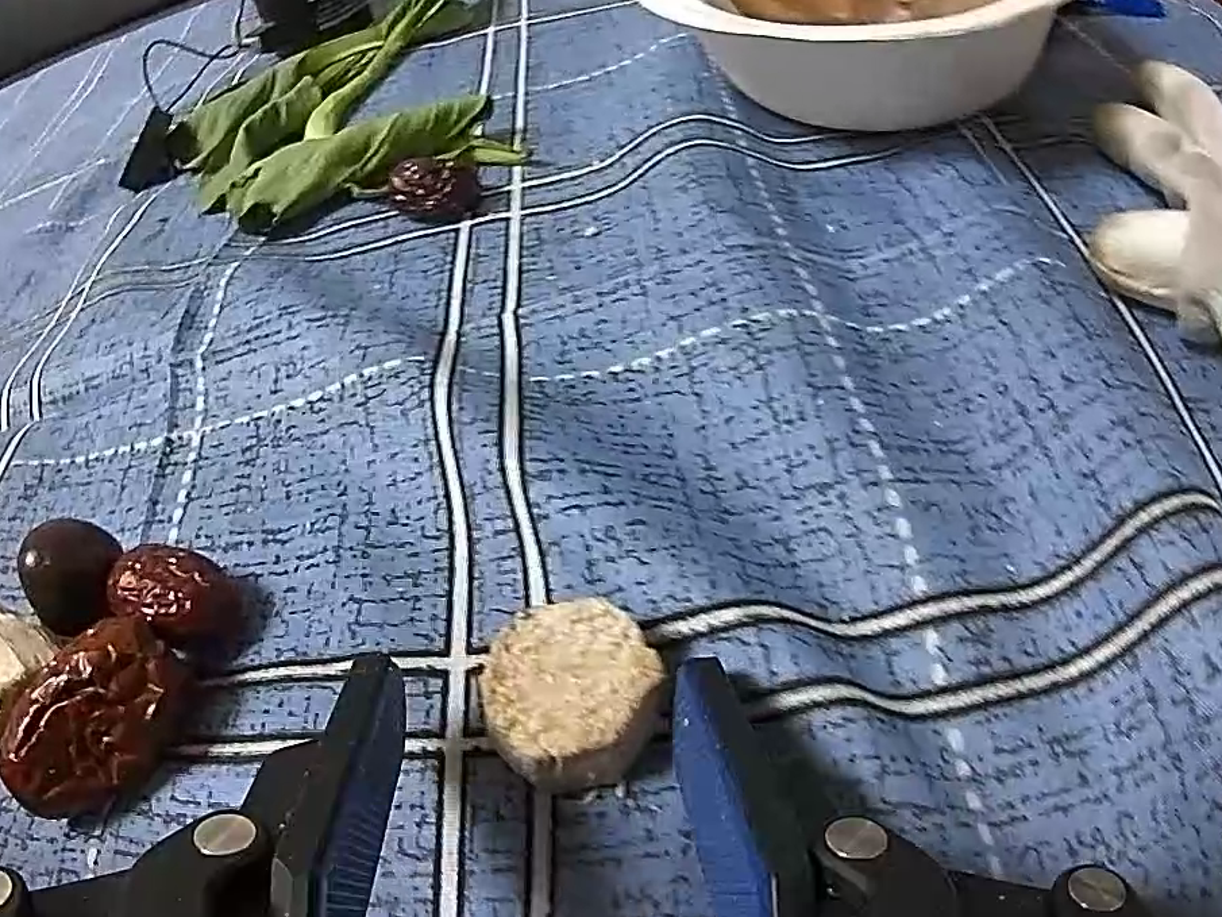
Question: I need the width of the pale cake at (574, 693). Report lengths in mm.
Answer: About 28 mm, judging by the image.

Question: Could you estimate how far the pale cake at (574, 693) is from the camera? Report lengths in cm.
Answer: The pale cake at (574, 693) sits about 11.7 cm away.

